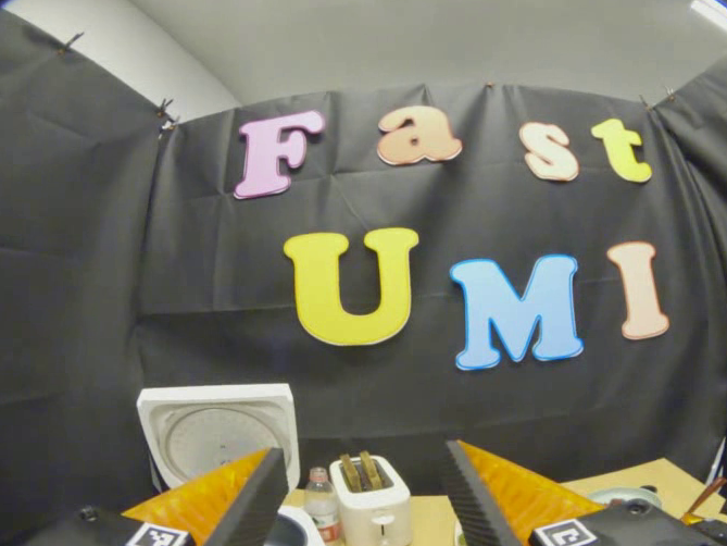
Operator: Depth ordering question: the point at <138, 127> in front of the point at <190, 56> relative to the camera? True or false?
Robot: True.
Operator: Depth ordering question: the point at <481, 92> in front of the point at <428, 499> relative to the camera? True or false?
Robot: False.
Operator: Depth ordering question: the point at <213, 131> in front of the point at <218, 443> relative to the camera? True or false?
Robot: False.
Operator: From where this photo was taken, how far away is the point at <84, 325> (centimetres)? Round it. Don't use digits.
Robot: Seventy-five centimetres.
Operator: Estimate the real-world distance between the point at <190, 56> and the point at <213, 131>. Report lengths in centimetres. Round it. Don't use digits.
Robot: Two hundred eight centimetres.
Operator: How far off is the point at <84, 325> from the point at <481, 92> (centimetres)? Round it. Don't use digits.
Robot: One hundred fifty-five centimetres.
